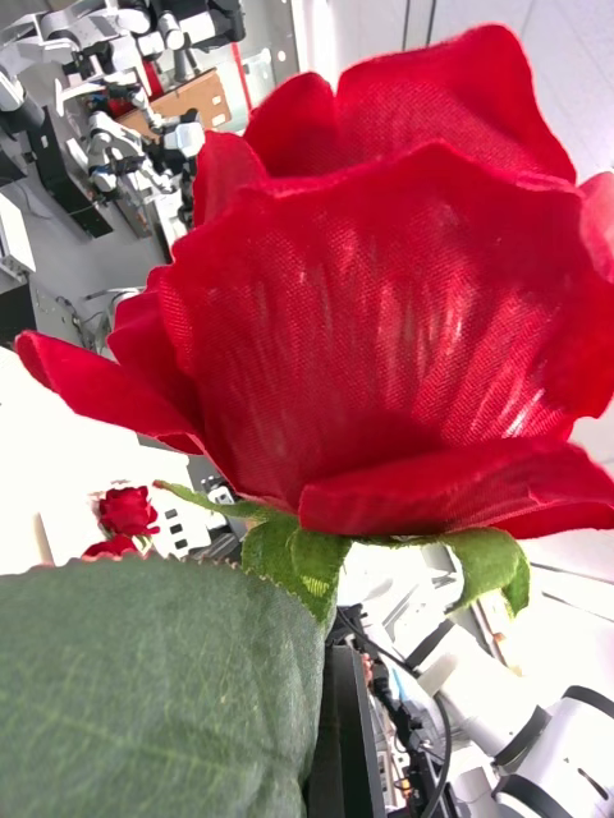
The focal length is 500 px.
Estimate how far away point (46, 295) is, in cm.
231.0
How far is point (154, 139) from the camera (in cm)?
356.2
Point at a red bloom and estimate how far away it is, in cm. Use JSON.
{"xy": [131, 513], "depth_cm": 67.1}
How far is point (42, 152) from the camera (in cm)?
300.9
